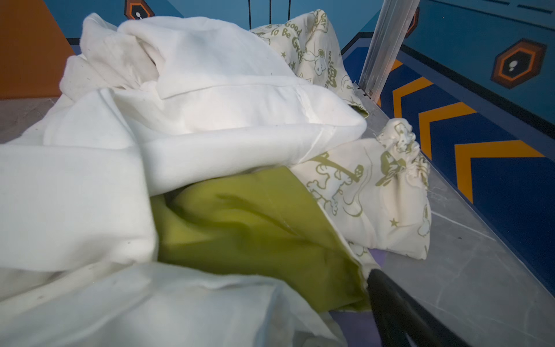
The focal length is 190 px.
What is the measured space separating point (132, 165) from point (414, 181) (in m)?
0.19

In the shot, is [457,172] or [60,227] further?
[457,172]

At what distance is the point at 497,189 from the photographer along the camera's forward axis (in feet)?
0.81

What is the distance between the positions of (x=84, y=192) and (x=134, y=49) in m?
0.12

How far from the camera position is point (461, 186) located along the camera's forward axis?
288 mm

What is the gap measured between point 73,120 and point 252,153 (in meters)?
0.09

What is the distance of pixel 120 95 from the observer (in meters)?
0.11

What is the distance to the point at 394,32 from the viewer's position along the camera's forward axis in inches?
14.64

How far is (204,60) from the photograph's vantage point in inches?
5.15

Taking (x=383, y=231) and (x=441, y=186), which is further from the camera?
(x=441, y=186)

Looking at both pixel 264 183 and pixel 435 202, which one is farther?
pixel 435 202

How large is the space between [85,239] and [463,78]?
422mm

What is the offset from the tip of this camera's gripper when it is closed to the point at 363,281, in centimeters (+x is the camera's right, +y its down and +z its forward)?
(5.1, 0.6, 1.0)

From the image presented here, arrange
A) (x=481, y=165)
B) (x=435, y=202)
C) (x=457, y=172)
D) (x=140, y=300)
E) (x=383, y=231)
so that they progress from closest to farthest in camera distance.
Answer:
1. (x=140, y=300)
2. (x=383, y=231)
3. (x=435, y=202)
4. (x=481, y=165)
5. (x=457, y=172)

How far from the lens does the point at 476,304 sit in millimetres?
156

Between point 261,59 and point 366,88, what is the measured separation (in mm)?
354

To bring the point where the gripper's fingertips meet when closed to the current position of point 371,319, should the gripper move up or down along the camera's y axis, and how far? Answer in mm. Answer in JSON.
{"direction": "down", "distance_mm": 53}

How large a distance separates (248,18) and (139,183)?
1.246 ft

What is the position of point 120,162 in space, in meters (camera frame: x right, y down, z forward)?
(-0.064, -0.002, 0.082)

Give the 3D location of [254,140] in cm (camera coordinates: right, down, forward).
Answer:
(-0.9, -1.4, 10.5)

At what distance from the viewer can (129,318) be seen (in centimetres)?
6.7

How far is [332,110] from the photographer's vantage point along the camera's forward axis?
6.09 inches

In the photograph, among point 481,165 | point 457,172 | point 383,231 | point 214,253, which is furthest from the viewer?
point 457,172

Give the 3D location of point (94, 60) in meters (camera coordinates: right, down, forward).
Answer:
(-0.140, -0.080, 0.154)

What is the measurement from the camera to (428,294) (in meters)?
0.16

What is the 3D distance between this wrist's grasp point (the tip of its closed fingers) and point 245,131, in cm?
7.1

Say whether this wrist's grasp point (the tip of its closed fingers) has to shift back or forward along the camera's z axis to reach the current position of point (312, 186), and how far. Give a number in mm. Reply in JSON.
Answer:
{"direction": "forward", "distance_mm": 22}
